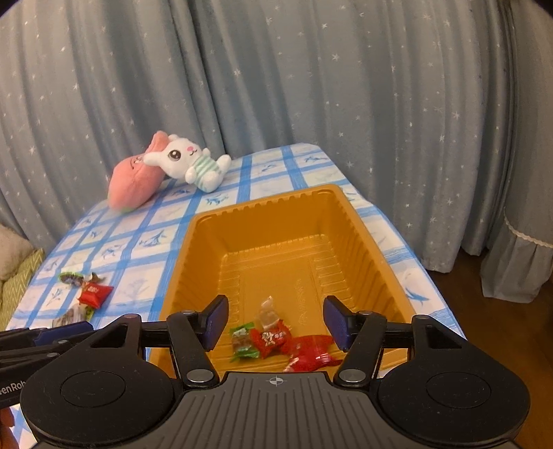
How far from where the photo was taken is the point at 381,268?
207 millimetres

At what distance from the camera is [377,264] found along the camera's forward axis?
0.697 ft

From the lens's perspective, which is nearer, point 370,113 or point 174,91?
point 174,91

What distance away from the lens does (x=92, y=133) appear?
0.69 m

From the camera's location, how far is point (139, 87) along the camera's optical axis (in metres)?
0.70

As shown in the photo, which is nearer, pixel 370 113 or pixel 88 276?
pixel 88 276

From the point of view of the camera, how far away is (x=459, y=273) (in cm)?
108.0

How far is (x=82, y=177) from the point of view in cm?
77.2

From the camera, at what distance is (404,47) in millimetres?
661

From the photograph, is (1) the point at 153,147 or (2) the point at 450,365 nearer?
(2) the point at 450,365

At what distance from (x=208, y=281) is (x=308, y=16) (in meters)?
0.78

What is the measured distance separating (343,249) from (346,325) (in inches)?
8.52

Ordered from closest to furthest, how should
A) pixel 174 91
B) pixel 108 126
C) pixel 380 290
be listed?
pixel 380 290
pixel 174 91
pixel 108 126

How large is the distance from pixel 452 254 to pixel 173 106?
127.8cm

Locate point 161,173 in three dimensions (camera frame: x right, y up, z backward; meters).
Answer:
(-0.289, 0.132, -0.605)

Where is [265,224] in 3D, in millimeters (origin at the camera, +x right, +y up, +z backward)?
(-15, 0, -366)

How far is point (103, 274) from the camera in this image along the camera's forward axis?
0.40 meters

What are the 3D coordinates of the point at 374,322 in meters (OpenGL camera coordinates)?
(0.036, -0.035, -0.085)

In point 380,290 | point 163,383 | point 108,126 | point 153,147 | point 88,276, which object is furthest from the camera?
point 108,126

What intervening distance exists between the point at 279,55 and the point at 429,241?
99.5 cm

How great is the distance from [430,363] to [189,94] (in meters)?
0.80

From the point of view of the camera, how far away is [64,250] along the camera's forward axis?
1.724 ft

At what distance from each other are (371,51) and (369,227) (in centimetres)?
67.0
